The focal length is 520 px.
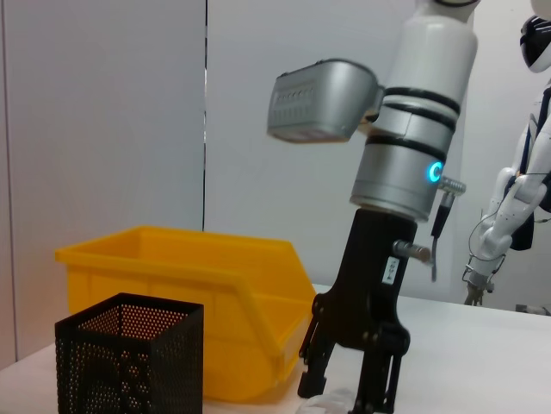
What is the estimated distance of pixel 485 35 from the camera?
231.6cm

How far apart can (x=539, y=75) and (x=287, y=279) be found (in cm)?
215.1

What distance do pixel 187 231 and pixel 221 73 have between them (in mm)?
359

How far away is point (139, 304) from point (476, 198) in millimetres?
2281

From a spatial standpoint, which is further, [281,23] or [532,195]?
[532,195]

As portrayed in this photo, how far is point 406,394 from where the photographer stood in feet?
1.60

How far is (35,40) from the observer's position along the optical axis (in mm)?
519

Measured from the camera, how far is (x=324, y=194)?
82.7cm

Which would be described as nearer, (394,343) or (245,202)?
(394,343)

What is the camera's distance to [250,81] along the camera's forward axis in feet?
2.75

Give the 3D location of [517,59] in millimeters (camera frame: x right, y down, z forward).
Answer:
(1068, -644, 2283)

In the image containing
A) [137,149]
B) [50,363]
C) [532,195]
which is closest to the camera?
[50,363]

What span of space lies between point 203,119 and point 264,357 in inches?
20.71

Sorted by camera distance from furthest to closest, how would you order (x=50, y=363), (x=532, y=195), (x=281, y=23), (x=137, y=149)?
(x=532, y=195) → (x=281, y=23) → (x=137, y=149) → (x=50, y=363)

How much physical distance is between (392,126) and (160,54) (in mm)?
484

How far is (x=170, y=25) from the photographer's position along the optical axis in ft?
2.47

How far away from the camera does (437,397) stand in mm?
484

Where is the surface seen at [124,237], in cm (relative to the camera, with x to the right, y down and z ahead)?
(-15.8, 3.1, 57.4)

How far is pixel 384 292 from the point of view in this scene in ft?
1.11

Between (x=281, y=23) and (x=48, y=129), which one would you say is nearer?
(x=48, y=129)

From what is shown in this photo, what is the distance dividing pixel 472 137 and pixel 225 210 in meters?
1.83

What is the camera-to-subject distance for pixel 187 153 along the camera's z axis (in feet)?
2.72

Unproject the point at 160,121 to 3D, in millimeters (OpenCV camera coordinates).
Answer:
(-155, -125, 746)
